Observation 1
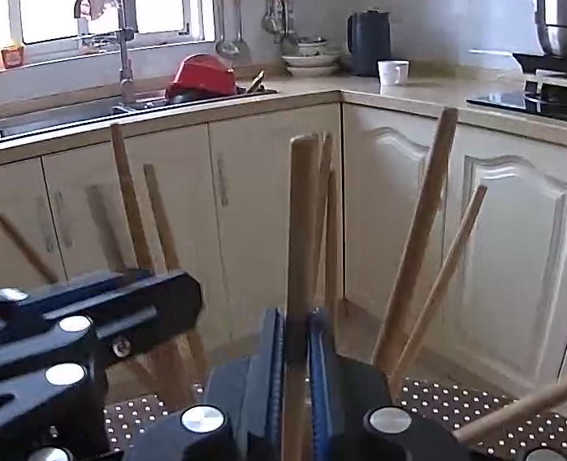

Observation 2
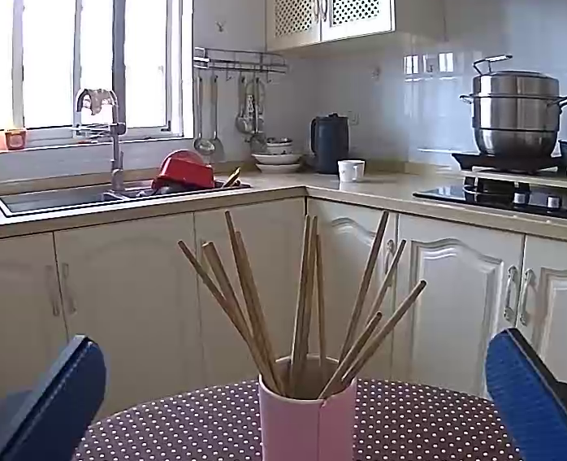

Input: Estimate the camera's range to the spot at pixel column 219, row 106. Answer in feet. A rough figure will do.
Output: 7
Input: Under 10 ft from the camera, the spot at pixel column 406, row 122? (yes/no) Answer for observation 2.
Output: yes
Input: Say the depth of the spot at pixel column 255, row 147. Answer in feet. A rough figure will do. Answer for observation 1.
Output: 4
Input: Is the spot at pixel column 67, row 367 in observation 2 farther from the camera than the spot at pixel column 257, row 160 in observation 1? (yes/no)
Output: no
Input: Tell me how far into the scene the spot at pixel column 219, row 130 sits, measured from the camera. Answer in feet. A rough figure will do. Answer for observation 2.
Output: 7
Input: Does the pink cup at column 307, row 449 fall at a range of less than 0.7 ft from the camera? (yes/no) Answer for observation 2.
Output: no
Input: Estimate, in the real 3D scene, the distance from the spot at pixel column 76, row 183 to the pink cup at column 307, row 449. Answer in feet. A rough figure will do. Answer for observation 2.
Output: 5
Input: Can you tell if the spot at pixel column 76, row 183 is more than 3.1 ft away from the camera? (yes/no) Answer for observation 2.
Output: yes
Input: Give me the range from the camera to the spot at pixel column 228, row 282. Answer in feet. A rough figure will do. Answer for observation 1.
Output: 5
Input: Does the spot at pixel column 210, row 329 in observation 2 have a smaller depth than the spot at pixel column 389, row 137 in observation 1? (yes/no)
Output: no
